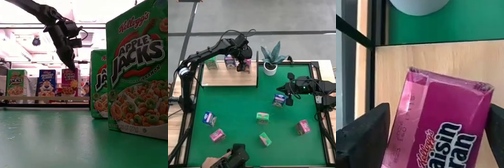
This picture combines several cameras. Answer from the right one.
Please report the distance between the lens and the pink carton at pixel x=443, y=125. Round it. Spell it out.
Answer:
Nine centimetres
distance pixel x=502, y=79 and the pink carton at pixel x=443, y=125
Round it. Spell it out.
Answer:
Fourteen centimetres
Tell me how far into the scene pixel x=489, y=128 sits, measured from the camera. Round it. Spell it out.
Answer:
Ten centimetres
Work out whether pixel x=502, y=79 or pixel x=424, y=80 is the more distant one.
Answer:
Pixel x=502, y=79
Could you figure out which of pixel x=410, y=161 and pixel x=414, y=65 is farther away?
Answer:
Pixel x=414, y=65
